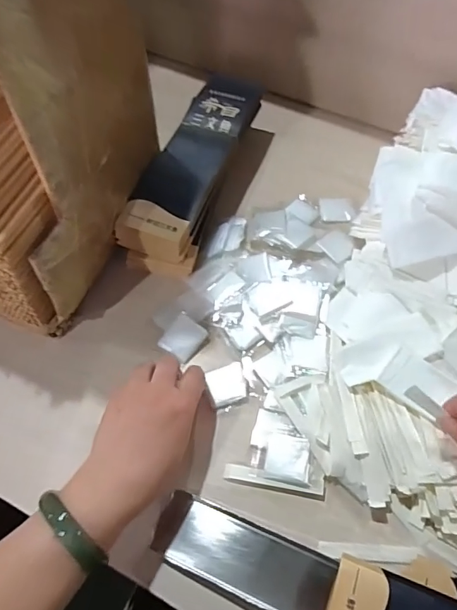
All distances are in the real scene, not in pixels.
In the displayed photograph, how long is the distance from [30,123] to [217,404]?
293 millimetres

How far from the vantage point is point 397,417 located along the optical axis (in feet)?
1.379

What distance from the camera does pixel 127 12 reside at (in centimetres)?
40.5

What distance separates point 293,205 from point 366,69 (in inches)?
8.09

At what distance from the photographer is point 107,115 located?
416 millimetres

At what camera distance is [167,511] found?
1.343 feet

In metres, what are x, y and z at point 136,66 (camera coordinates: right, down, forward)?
(-0.090, -0.235, 0.442)

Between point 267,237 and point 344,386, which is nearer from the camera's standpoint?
point 344,386

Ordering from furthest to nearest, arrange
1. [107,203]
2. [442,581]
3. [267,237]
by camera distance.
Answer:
[267,237] → [107,203] → [442,581]

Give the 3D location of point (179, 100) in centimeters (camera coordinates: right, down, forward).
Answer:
(-6.3, -26.3, 58.0)

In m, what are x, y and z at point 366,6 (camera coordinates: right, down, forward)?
(0.167, -0.359, 0.537)

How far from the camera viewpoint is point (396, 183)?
18.63 inches

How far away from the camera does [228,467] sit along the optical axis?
42.5 centimetres

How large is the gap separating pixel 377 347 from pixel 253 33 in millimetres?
471

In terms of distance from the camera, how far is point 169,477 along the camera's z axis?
42.0cm

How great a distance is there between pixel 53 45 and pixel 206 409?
0.334m

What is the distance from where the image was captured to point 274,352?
0.469 metres

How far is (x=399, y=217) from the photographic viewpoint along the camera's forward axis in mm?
460

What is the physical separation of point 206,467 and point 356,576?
15.6 centimetres

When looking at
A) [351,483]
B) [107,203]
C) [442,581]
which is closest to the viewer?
[442,581]

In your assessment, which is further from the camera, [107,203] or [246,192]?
[246,192]

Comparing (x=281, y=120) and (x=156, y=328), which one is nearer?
(x=156, y=328)

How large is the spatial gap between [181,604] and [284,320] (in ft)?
0.890
